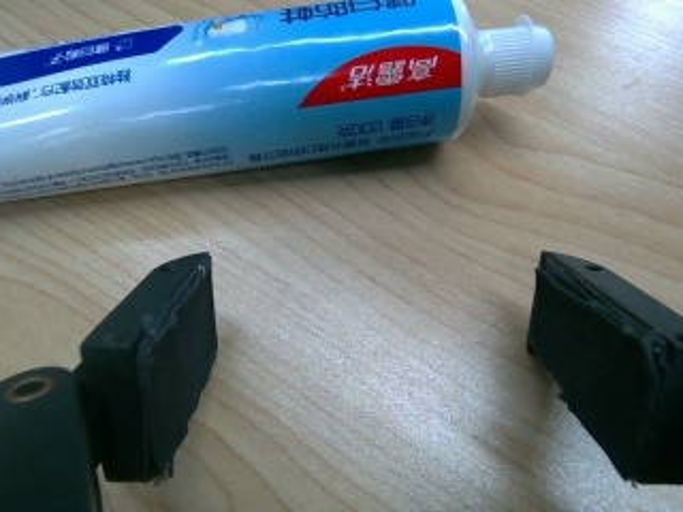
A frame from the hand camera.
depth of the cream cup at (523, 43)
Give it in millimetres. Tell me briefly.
I don't see a cream cup.
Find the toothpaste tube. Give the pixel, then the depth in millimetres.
(191, 90), 104 mm
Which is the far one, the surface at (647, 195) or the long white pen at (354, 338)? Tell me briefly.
I can't tell, because I don't see any long white pen.
